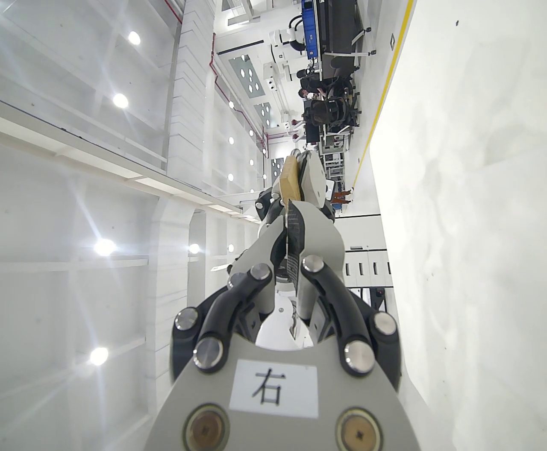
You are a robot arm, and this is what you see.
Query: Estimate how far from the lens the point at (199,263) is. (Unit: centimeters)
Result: 394.2
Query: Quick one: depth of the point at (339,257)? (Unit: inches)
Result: 3.8
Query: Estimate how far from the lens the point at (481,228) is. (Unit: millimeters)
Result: 188
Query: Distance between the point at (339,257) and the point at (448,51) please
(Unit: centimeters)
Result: 26.0
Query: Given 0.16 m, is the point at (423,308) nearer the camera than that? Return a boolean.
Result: False
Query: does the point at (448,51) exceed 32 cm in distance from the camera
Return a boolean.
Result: False
